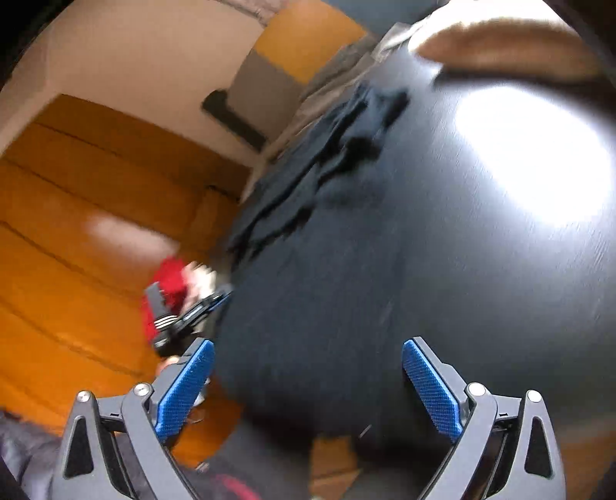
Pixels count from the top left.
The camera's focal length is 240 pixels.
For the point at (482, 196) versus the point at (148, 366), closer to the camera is the point at (482, 196).
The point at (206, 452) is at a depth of 88 cm.
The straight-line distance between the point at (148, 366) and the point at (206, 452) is 55 cm.
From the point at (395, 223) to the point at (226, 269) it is 50 cm.
